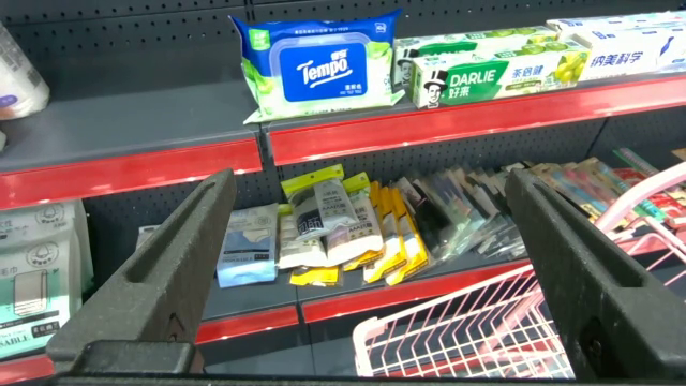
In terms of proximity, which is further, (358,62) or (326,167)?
(326,167)

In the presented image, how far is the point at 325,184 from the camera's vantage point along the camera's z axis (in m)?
0.823

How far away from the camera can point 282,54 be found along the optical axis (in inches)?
15.03

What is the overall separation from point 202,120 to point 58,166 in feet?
0.523

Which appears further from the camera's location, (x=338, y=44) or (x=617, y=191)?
(x=617, y=191)

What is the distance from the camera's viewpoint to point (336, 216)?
2.430 ft

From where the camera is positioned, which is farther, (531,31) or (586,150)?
(586,150)

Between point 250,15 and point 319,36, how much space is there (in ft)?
0.955

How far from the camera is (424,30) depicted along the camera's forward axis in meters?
0.619

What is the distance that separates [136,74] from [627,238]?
1.048 m

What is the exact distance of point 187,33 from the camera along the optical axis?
60.2 cm

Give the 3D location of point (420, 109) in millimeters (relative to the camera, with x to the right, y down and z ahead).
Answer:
(99, -102, 432)

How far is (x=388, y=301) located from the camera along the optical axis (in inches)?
29.01

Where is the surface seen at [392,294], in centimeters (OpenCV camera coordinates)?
(11.1, 20.8, 73.3)

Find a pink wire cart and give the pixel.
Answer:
(450,328)

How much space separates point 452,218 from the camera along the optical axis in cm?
79.5

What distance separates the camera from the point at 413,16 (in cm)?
65.0

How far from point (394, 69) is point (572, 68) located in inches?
8.74
